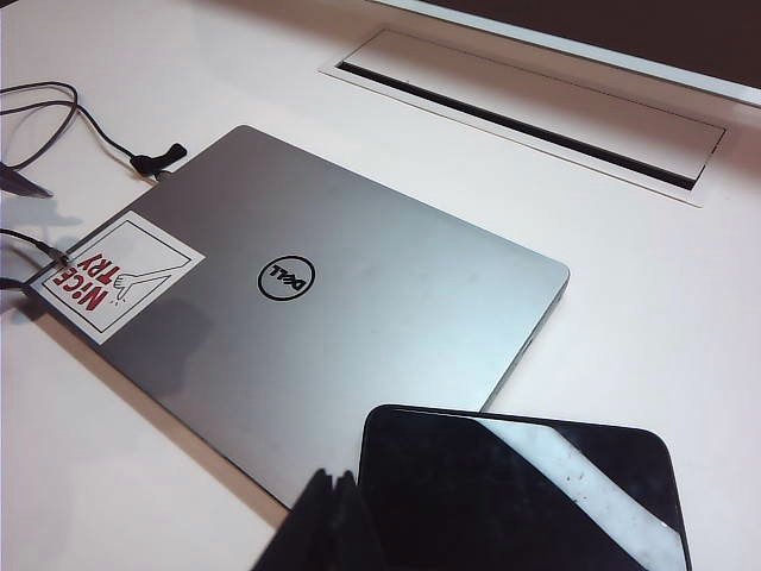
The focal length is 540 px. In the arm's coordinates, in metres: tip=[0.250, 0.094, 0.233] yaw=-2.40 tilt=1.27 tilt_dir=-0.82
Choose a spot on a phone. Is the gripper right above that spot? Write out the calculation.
Phone: at (523, 488)
Spot straight below the gripper: below the picture
Error right in the picture ≈ 0.071 m
Error up in the picture ≈ 0.070 m
Picture right, in the arm's axes = (cos(yaw), sin(yaw)) = (cos(-2.40), sin(-2.40)) = (-0.737, -0.675)
Picture up, in the arm's axes = (-sin(yaw), cos(yaw)) = (0.675, -0.737)
Move = error right × picture right + error up × picture up = 0.071 × (-0.737, -0.675) + 0.070 × (0.675, -0.737) = (-0.005, -0.100) m
Goal = tip + move = (0.250, 0.094) + (-0.005, -0.100) = (0.245, -0.006) m
Distance to move = √((-0.005)² + (-0.100)²) = 0.100 m
Lined up (within 0.02 m)? 0.100 ≥ 0.02, so no
